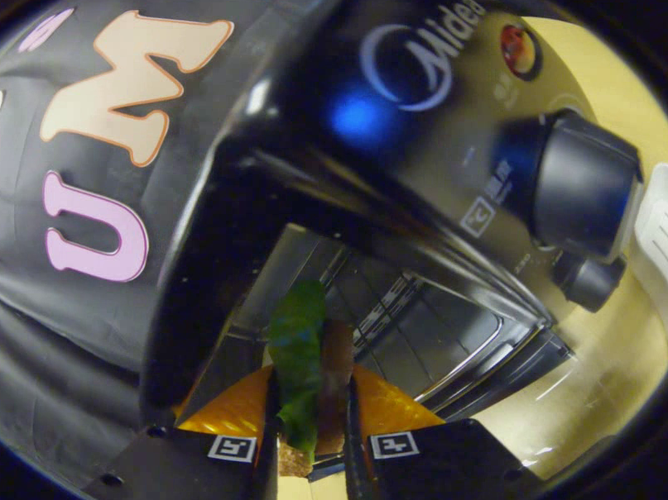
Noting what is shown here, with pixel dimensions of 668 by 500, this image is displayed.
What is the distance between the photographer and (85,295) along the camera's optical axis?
0.483 meters

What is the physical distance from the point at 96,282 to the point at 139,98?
514 millimetres

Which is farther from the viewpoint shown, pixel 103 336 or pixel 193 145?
pixel 103 336

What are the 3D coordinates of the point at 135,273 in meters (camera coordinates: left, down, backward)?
(0.471, 0.060, -0.520)

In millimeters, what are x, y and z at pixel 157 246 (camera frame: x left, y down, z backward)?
(383, -11, -504)

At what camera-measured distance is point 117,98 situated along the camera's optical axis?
0.942 ft

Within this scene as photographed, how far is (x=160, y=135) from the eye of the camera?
0.374 m

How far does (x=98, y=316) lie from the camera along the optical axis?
0.514 metres

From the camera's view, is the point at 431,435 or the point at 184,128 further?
the point at 184,128

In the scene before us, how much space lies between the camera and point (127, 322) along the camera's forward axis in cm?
55.8

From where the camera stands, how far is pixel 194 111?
372 millimetres

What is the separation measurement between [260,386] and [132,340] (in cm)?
75.0

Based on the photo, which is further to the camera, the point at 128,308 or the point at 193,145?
the point at 128,308

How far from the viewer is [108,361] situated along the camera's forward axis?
0.538 m

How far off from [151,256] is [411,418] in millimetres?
620

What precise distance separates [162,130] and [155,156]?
0.191 ft

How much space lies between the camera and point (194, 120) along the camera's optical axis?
38.2 centimetres
